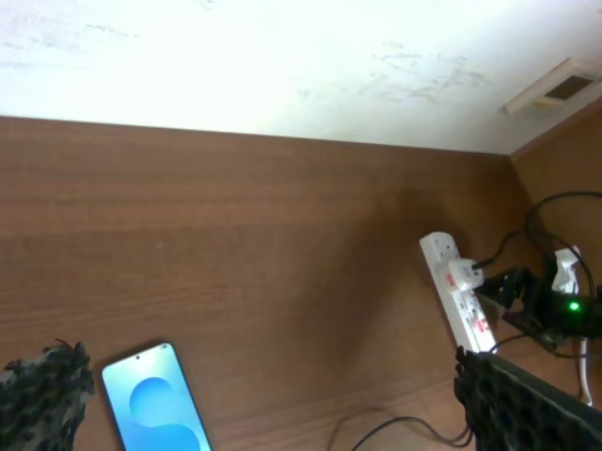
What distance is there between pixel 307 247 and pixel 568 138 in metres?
0.686

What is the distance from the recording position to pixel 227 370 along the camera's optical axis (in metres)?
0.448

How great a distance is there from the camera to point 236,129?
60.1 cm

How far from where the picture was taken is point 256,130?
61.8 cm

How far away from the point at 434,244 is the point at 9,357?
0.590 m

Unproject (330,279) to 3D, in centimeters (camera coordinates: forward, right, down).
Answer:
(57.4, 4.0, 7.6)

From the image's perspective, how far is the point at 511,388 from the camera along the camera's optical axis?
8.3 centimetres

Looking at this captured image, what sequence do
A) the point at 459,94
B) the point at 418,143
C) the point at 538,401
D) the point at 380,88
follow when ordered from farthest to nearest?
the point at 418,143 → the point at 459,94 → the point at 380,88 → the point at 538,401

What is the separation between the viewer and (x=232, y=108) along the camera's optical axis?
552 millimetres

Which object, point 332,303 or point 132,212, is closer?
point 132,212

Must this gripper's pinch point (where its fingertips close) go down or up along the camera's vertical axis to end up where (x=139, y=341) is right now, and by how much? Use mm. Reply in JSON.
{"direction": "down", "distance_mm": 87}

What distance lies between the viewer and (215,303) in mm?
475

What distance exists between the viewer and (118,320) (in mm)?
415

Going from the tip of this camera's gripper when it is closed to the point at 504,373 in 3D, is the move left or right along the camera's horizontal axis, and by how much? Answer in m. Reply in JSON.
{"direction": "right", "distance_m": 0.048}

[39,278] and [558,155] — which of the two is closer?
[39,278]

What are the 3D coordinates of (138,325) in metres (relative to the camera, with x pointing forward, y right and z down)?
(0.423, -0.173, 0.106)

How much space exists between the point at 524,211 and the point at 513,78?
351 millimetres

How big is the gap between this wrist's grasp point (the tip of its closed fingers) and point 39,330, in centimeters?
37.9

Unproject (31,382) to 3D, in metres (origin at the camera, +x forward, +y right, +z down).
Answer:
(0.076, -0.053, 0.031)

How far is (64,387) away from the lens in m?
0.088

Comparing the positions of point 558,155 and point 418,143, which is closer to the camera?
point 418,143

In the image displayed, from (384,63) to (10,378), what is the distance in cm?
56.8

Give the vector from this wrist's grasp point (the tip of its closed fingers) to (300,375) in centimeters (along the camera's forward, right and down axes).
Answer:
(39.5, 0.4, 14.7)

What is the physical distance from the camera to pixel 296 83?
542 millimetres

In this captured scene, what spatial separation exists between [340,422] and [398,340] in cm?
15.2

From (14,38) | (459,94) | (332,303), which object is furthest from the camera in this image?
(459,94)

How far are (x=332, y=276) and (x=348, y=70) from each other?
281mm
